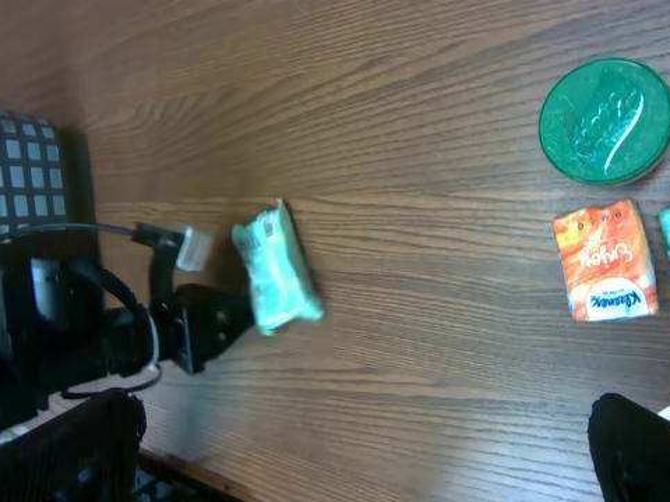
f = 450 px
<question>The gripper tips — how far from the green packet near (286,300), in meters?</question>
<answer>approx. 0.365 m</answer>
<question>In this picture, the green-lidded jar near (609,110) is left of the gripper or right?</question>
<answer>right</answer>
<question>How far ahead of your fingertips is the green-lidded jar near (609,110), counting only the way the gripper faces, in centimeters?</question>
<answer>approx. 17.4 cm</answer>
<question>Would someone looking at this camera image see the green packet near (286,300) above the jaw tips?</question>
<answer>yes</answer>
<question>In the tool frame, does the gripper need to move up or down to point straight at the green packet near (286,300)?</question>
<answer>down</answer>
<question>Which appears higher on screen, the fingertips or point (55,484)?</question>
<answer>the fingertips</answer>
